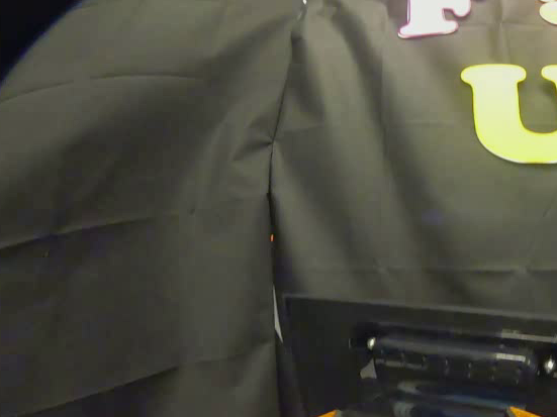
how far away is the spot at pixel (514, 242) from the camera in this shot
(Unit: millimeters) 571 millimeters
how far away is the spot at pixel (180, 164) from the camera in this shot
(Unit: millimeters) 748 millimeters
how far away is the spot at pixel (348, 163) from the camera in this shot
(Unit: millimeters) 777 millimeters
how far away is the spot at pixel (235, 159) from the camera in this shot
(Unit: millimeters) 803 millimeters
how far away is the spot at pixel (546, 150) from the camera in this shot
(Unit: millimeters) 554 millimeters
